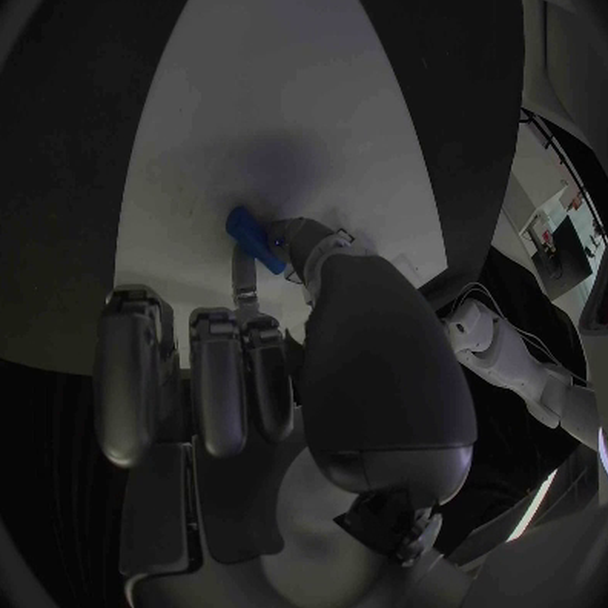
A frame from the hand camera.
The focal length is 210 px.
how far apart the spot at pixel (263, 211) and the spot at pixel (470, 215)
Give it in cm. Tell me briefly.
=> Around 24.1 cm.
Could you tell me how far apart the spot at pixel (396, 192) and the spot at pixel (439, 266) really are? Give it in cm. Tell me briefly.
=> approx 21.4 cm
Report the depth value at the spot at pixel (439, 266). Give it in cm. Tell me briefly.
=> 28.3 cm.
Please estimate how far the spot at pixel (178, 134) lies from the spot at pixel (367, 180). Give it in cm. Tell me briefly.
=> 10.4 cm
For this image, determine the depth of the spot at pixel (367, 180). Give it in cm. Answer in a sentence.
=> I'd say 11.4 cm.
Which is at a greater distance from the camera, the spot at pixel (470, 215) or the spot at pixel (396, 192)? Answer in a sentence.
=> My answer is the spot at pixel (470, 215).
Tell me if the spot at pixel (263, 211) is nearer to the camera than 20 cm. Write 1 for yes and 0 for no.
=> 1
